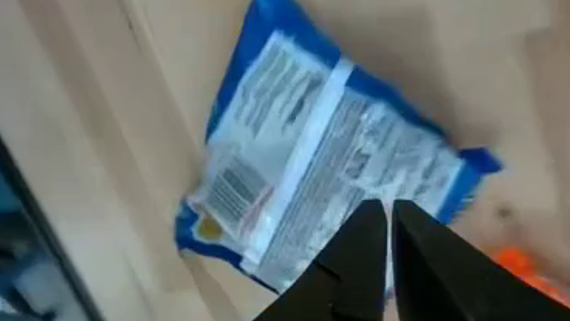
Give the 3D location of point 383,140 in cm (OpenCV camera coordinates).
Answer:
(3.8, -0.8, 19.1)

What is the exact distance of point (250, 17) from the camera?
0.207 metres

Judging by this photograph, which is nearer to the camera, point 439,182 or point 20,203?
point 439,182

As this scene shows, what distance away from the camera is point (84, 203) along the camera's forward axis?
0.324 meters

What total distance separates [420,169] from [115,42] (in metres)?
0.164

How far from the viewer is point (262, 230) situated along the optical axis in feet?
0.692

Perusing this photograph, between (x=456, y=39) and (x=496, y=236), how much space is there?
87 millimetres

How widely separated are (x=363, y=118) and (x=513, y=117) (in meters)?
0.058

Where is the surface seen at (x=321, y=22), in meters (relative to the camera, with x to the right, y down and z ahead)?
(0.015, -0.057, 0.205)

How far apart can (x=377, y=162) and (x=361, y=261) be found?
0.391 ft

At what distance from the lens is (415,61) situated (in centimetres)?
19.4

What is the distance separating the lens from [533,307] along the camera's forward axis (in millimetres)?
60

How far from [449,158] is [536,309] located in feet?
0.426

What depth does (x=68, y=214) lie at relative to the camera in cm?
33.5

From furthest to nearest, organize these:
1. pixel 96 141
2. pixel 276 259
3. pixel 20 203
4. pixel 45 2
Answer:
pixel 20 203
pixel 96 141
pixel 45 2
pixel 276 259

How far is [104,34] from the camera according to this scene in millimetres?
260

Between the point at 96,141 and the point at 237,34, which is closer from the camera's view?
the point at 237,34

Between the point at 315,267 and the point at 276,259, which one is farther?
the point at 276,259

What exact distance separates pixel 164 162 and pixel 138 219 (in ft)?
0.162

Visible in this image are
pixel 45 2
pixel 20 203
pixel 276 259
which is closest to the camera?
pixel 276 259

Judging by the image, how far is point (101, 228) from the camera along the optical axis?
32.7 centimetres

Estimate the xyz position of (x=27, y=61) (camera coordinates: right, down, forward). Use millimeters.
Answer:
(-140, -55, 293)

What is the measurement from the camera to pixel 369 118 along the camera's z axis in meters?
0.193
